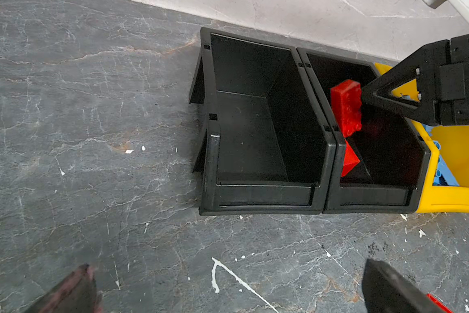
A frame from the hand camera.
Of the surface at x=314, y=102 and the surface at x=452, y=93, the surface at x=452, y=93 is higher.
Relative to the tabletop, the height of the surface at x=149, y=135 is 0.000 m.
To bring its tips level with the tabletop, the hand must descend 0.142 m.
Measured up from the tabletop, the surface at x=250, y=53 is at 0.066 m.
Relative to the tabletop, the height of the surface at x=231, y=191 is 0.042 m.
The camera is 0.243 m above the tabletop.
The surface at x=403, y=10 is 0.082 m above the tabletop.
